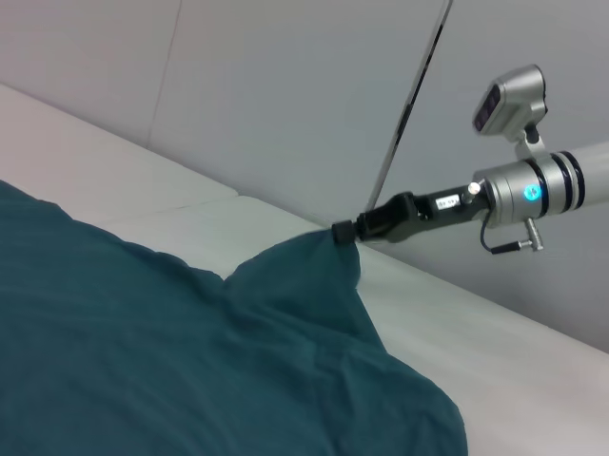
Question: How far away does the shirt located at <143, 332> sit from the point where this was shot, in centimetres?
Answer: Maybe 41.7 centimetres.

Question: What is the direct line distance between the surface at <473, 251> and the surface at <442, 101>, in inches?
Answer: Around 8.2 inches.

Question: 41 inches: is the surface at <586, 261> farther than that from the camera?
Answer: no

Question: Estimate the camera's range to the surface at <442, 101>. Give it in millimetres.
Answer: Roughly 776 millimetres from the viewpoint.

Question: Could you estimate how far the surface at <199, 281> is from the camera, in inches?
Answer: Its depth is about 20.0 inches.

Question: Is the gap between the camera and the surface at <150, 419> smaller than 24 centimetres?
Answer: no

